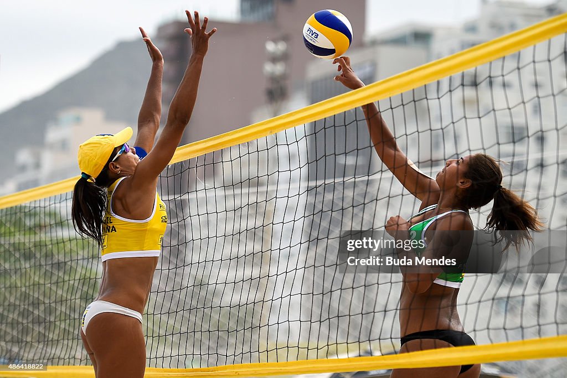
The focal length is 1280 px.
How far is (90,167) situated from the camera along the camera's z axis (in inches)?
260

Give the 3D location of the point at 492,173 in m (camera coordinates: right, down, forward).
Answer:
(0.99, -0.07, 6.08)

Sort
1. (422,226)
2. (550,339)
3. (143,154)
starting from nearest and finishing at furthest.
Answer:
(550,339) → (422,226) → (143,154)

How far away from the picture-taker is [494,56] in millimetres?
5824

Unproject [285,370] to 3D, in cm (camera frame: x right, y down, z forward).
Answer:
(1, 102, 719)

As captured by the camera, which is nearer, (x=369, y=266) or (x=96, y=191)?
(x=96, y=191)

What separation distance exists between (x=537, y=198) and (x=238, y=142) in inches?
108

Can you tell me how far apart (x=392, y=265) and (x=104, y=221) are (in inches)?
162

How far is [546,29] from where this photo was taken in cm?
546

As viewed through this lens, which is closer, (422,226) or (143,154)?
(422,226)

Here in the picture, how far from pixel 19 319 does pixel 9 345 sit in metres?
0.89

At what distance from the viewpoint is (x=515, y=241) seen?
614cm

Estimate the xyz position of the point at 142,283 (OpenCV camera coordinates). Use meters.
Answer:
(-0.73, 0.49, 6.64)

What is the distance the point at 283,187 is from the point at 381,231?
14.5ft

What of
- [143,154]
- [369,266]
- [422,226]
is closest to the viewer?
[422,226]

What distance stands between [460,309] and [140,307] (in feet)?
44.5

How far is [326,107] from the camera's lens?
282 inches

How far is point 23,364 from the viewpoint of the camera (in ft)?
35.4

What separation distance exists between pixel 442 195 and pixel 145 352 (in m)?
1.67

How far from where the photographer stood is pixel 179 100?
6.38m

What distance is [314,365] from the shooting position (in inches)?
272

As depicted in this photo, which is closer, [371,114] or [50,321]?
[371,114]

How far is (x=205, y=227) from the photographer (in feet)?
62.9
